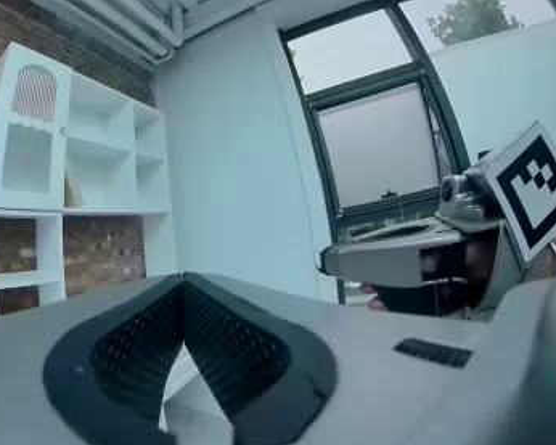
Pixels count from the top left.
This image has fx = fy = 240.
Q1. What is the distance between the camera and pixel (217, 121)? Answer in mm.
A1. It's 1541 millimetres away.

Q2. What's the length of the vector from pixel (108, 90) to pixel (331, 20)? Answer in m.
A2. Looks like 1.788 metres.

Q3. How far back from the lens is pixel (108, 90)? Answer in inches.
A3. Pixel (108, 90) sits about 34.6 inches away.

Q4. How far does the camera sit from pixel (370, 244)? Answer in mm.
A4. Its depth is about 183 millimetres.

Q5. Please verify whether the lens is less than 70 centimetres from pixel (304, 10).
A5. No.

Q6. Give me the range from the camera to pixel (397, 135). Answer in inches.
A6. It's 65.5 inches away.

